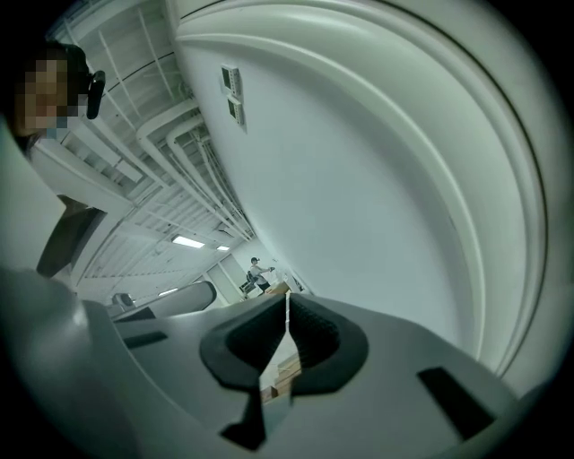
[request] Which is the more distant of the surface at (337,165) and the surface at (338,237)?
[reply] the surface at (338,237)
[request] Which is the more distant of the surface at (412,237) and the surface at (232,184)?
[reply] the surface at (232,184)
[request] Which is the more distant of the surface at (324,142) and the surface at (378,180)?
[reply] the surface at (324,142)
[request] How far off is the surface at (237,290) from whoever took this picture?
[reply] about 382.6 cm
